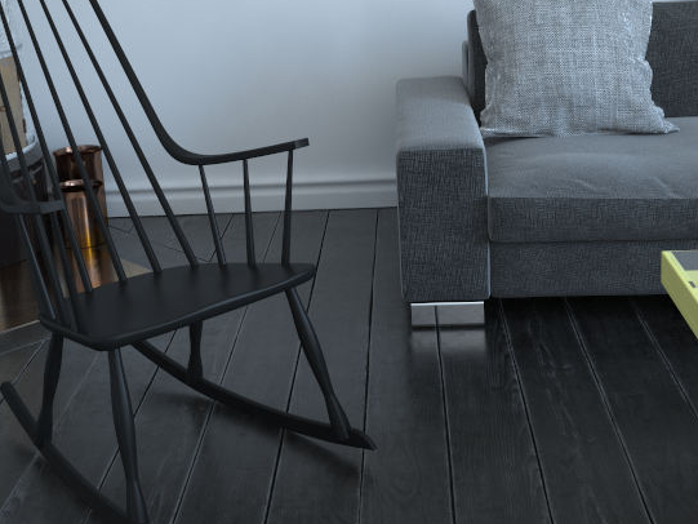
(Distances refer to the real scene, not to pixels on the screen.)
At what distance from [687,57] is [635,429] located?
1449 mm

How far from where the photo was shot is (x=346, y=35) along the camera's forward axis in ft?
12.7

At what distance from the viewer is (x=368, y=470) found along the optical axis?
2321mm

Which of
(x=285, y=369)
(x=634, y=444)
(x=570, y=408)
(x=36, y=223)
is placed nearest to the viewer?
(x=36, y=223)

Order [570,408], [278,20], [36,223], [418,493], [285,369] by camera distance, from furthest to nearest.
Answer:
[278,20] → [285,369] → [570,408] → [418,493] → [36,223]

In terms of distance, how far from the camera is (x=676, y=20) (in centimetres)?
345

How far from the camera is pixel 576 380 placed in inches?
105

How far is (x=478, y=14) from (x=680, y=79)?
0.65 m

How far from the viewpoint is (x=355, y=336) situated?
297 centimetres

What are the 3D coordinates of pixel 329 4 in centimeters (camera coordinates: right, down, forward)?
(-7, -88, 385)

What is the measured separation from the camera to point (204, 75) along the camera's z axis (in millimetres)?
3948

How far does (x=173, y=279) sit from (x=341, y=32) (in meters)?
1.72

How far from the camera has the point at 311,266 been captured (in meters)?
2.29

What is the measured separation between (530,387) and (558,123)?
915 mm

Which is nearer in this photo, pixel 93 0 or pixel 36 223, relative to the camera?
pixel 36 223

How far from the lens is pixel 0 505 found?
2249 mm

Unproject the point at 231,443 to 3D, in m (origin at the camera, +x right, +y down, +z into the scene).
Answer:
(-0.25, 0.38, 2.45)

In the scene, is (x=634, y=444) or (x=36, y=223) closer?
(x=36, y=223)

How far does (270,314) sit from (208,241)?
0.72m

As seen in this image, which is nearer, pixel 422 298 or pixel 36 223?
pixel 36 223

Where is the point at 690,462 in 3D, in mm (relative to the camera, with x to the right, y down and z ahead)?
(659, 383, 2301)

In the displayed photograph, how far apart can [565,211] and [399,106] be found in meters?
0.73

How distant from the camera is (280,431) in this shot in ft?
8.17
